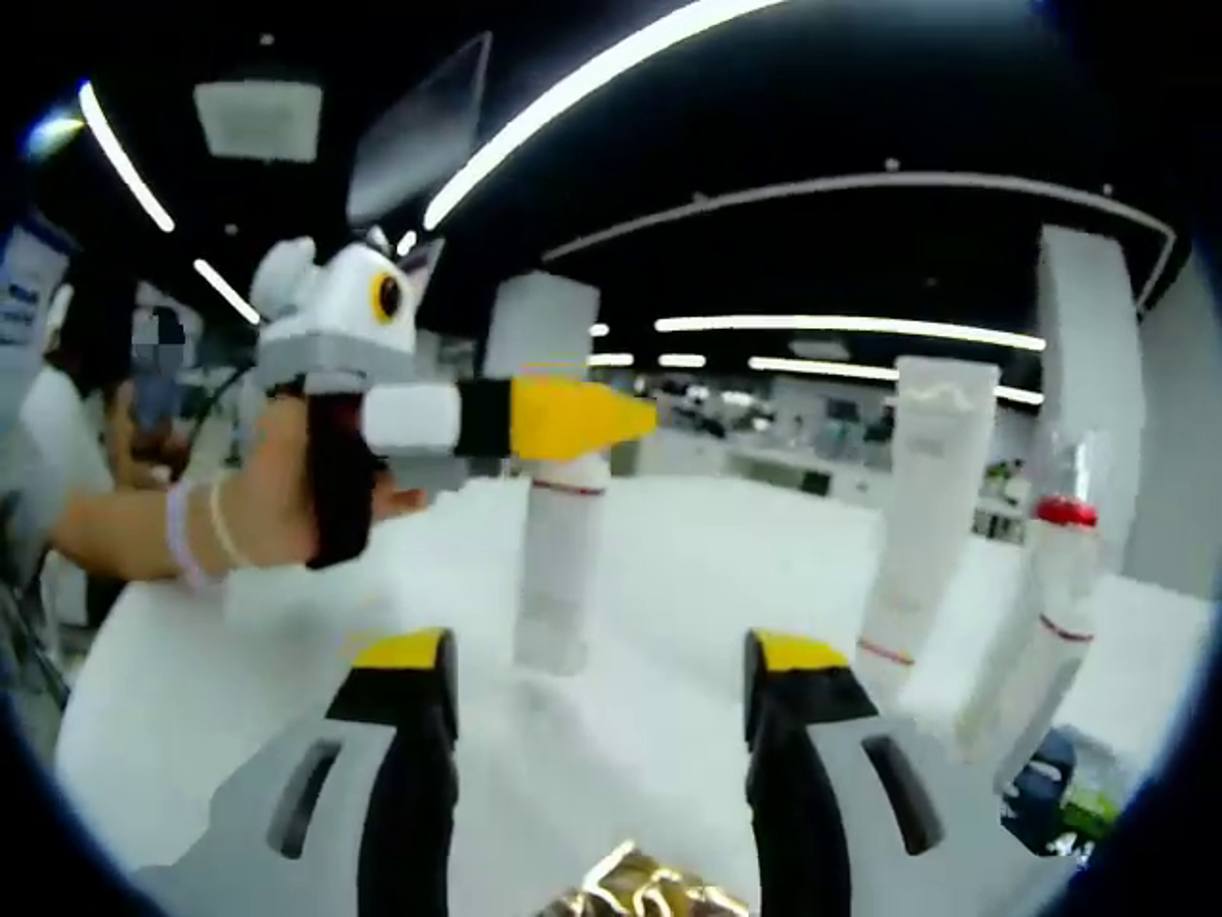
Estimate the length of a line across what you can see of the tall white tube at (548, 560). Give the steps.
Physical size ≈ 2.6 cm
Endpoints: (523, 557), (593, 566)
Size in the image = √((593 − 523)² + (566 − 557)²) = 71 px
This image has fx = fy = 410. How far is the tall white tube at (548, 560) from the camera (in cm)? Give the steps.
Distance = focal length × physical size / size in the image = 410 × 2.6 / 71 = 15.0 cm
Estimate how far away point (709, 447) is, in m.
2.79
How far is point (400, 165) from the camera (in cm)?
63.2
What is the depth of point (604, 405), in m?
0.13
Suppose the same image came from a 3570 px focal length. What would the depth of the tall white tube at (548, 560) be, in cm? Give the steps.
Distance = focal length × physical size / size in the image = 3570 × 2.6 / 71 = 130.7 cm
